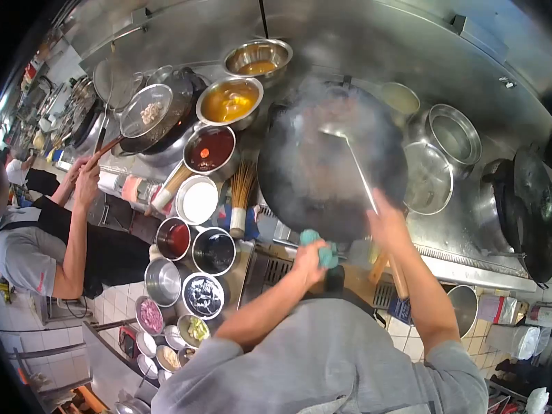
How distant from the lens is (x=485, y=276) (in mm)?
553

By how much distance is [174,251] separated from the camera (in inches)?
29.35

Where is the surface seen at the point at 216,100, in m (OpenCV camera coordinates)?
(-0.259, -0.445, 0.783)

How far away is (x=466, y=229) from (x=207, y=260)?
113.2 cm

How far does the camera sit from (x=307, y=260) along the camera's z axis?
18.47 inches

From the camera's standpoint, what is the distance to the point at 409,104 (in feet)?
2.410

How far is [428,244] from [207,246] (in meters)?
0.857

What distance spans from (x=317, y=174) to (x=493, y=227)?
3.001ft

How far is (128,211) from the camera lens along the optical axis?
4.441 feet

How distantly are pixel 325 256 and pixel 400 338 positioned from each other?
1370mm

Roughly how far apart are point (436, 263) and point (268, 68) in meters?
1.241

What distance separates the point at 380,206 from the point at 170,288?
2.537ft

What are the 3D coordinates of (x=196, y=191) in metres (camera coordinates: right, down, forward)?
(-0.286, -0.058, 0.726)

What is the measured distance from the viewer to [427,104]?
0.712 m

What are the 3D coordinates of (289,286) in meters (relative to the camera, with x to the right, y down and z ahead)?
(0.027, 0.173, 0.441)

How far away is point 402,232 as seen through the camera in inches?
15.12

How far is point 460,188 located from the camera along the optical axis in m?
0.705

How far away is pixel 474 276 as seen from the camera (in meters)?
0.571
